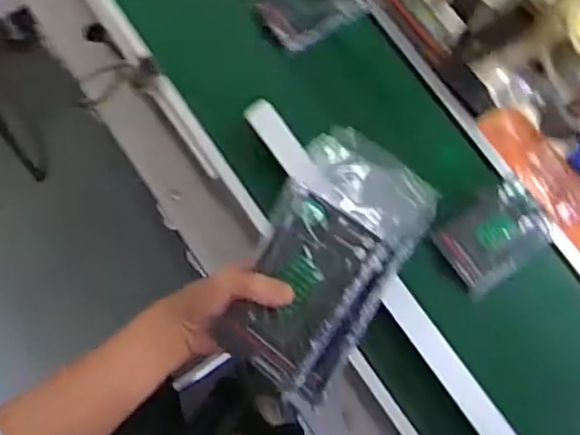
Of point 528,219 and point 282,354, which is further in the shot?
point 528,219

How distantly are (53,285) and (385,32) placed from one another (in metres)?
1.103

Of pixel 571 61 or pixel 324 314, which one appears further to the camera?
pixel 571 61

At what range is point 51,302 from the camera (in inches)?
62.75

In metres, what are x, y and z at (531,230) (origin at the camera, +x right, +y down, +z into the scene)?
(0.284, 0.015, 0.784)

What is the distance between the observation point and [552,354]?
75.0 centimetres

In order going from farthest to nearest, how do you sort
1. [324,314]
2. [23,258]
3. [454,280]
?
[23,258]
[454,280]
[324,314]

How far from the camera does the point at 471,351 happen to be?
75.3 centimetres

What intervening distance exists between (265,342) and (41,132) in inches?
48.73

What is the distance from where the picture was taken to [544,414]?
2.413 feet

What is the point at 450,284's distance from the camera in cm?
75.7

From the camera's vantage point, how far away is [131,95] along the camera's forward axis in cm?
87.5

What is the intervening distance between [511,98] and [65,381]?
66.6cm

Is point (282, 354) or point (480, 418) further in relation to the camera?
point (480, 418)

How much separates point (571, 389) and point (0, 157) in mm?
1324

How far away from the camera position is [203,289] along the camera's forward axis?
52.2cm

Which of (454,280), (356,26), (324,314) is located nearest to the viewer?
(324,314)

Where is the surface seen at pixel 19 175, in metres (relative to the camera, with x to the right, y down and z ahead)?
(-0.644, -0.100, 1.566)

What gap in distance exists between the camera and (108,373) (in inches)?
20.96

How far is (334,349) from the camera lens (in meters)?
0.488

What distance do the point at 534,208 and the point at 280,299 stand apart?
0.424 meters

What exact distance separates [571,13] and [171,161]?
543 mm

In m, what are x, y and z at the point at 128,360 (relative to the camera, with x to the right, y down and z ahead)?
(-0.130, 0.115, 0.533)
